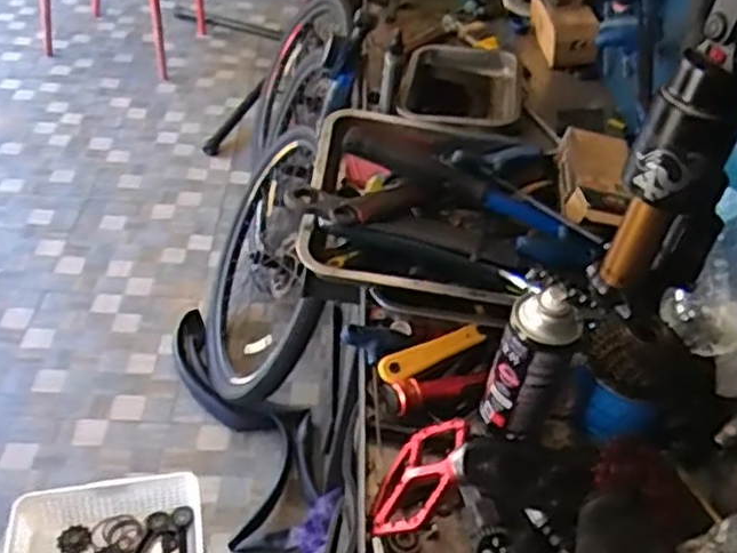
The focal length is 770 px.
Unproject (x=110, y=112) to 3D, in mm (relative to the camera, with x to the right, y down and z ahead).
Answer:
(-904, -576, 2704)

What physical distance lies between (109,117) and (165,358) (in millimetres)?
1139

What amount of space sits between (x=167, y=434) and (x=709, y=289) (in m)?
1.299

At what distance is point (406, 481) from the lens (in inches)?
27.03

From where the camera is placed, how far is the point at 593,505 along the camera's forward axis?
64.8 centimetres

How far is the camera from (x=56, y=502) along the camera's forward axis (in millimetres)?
1131

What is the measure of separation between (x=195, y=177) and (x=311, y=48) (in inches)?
22.27

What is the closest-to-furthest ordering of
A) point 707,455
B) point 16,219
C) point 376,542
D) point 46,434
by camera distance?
point 376,542, point 707,455, point 46,434, point 16,219

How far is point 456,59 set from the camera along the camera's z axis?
4.442 feet

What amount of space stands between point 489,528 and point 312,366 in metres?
1.224

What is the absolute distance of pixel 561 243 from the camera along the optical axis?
823 millimetres

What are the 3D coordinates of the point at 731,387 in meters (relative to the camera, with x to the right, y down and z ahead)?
(0.358, 0.110, 0.749)

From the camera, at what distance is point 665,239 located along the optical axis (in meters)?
0.535

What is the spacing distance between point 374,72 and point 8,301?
121.8 cm

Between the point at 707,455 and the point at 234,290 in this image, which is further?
the point at 234,290

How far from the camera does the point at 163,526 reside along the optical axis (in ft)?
3.777

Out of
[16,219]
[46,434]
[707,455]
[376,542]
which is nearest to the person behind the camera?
[376,542]

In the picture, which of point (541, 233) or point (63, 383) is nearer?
point (541, 233)

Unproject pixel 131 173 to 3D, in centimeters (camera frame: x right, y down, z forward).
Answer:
(-75.6, -33.3, 247.6)

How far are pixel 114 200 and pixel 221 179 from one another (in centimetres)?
33.4

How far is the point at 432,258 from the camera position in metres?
0.836

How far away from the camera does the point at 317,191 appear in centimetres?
86.6

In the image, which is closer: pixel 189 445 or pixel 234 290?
pixel 189 445
